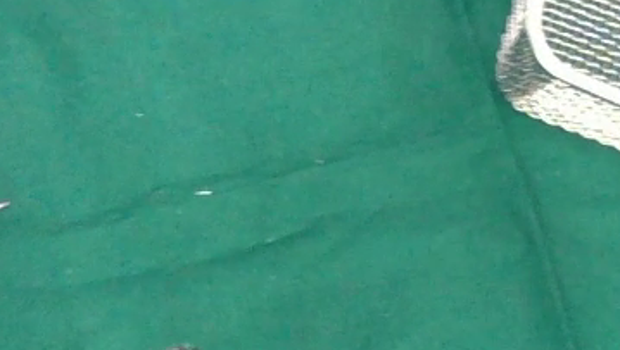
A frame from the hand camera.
distance from camera to the point at (168, 254): 35 centimeters
the point at (251, 300) to the point at (406, 162) straight line: 10 centimeters
the point at (140, 35) camera range: 38 centimeters
point-to-point distance the point at (31, 143)–the point at (140, 35): 7 centimeters
the point at (251, 300) z-depth: 35 centimeters
the point at (363, 161) depth: 37 centimeters
the point at (406, 162) camera distance: 37 centimeters
the point at (297, 330) to the point at (168, 254) straight line: 7 centimeters
